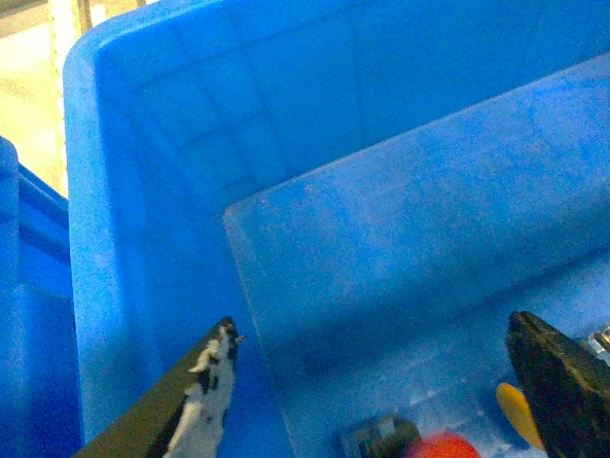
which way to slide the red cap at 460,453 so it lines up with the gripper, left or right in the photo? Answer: left
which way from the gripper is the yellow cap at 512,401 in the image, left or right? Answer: right
